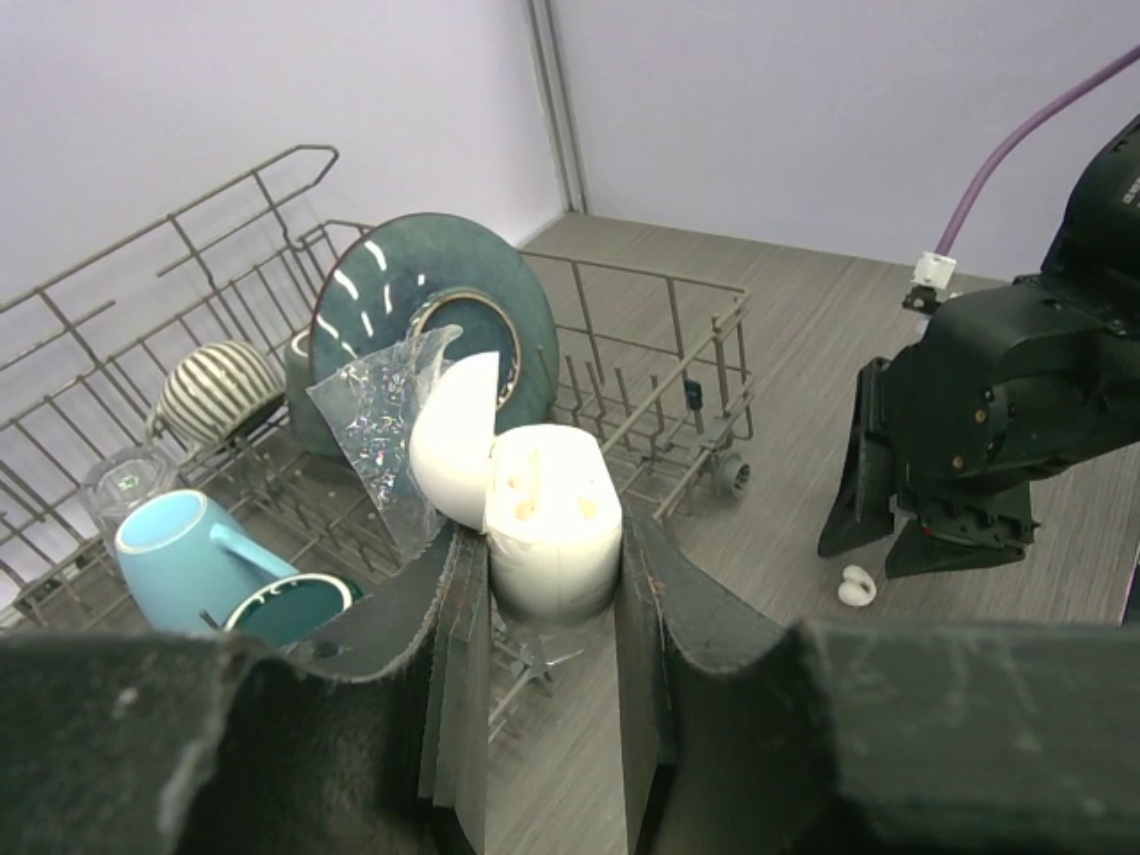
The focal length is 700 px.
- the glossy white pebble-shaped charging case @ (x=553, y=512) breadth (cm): 2.3
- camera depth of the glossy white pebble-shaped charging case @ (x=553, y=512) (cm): 11.7
